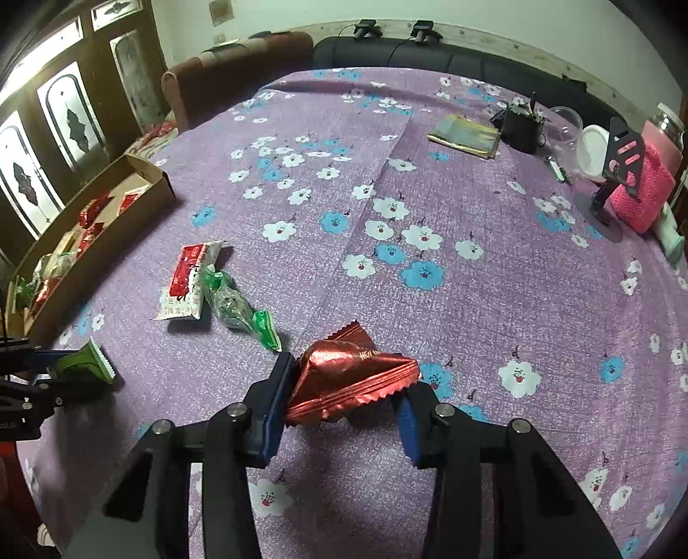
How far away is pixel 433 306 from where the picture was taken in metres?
0.145

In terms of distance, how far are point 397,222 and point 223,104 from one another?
1407 millimetres

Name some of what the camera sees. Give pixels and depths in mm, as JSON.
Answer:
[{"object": "red foil packet", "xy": [351, 379], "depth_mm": 92}]

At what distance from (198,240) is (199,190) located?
85mm

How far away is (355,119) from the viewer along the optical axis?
307mm

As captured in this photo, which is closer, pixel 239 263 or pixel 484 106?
pixel 239 263

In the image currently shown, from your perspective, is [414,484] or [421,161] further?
[421,161]

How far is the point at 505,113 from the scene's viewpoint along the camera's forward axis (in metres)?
0.244

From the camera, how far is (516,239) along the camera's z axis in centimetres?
16.7

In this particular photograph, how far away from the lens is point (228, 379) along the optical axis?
129 mm

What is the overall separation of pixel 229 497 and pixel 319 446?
0.072m

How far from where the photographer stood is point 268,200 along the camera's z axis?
0.694ft

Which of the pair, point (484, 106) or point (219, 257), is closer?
point (219, 257)

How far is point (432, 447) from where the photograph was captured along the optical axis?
0.212ft

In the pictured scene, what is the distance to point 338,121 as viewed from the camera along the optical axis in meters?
0.305

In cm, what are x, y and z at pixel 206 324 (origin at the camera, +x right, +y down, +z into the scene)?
(-8.4, 2.2, 14.9)

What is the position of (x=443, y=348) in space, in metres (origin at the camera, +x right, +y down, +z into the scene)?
(0.054, 0.031, 0.131)

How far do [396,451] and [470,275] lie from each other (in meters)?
0.112
